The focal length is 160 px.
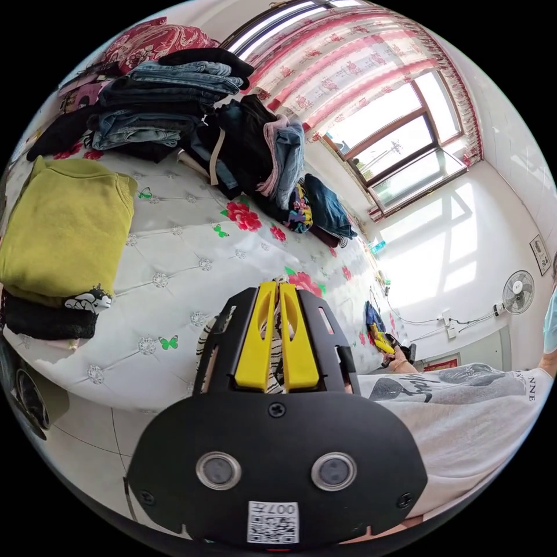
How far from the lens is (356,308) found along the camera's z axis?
92.6cm

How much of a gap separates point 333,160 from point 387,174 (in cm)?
93.6

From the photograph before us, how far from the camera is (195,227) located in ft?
1.344

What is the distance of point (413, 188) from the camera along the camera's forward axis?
1.709m

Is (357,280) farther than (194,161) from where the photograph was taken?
Yes

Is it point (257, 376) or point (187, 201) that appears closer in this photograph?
point (257, 376)

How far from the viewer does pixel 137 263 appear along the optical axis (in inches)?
10.72

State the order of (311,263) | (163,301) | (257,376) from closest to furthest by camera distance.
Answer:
(257,376) → (163,301) → (311,263)

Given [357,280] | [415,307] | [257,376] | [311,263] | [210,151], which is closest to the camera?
[257,376]

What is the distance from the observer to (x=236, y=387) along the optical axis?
2.40 inches

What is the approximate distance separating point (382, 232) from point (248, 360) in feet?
8.649

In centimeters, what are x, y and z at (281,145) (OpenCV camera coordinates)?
(0.3, -41.6, 39.2)

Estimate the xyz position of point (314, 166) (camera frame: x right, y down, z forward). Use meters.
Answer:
(0.407, -1.367, 1.608)

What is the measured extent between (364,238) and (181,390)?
8.021 ft

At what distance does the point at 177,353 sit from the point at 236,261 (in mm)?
293

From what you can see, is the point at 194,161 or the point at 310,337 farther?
the point at 194,161

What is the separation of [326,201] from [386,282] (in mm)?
1625

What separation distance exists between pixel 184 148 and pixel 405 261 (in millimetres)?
2424

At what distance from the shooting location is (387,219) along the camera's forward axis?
1979mm

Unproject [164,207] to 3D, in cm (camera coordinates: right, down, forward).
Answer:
(-32.2, -21.0, 35.9)

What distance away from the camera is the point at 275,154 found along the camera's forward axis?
0.422 m

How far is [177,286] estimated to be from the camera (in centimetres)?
32.4

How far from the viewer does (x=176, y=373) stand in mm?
249
